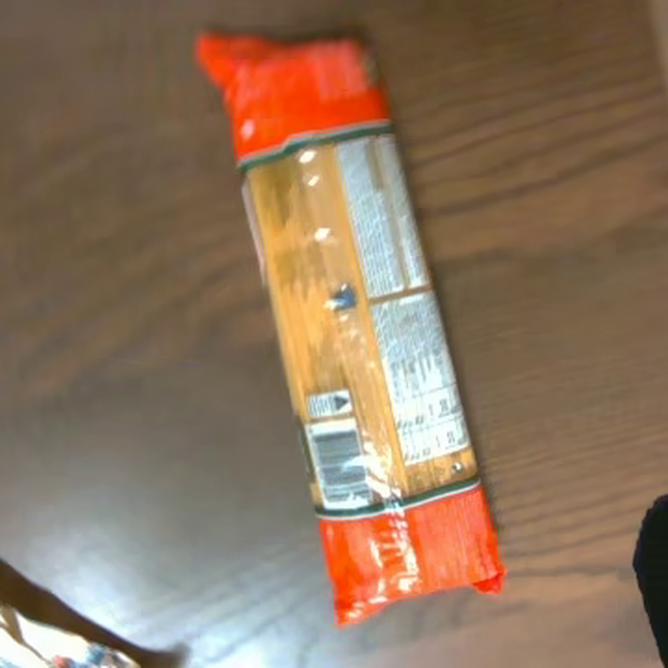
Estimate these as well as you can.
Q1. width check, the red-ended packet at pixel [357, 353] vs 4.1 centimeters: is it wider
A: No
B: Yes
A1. B

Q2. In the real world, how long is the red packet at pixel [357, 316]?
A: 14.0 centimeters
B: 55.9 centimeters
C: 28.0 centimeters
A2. C

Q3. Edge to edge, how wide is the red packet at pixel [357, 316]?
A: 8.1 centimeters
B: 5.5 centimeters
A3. A

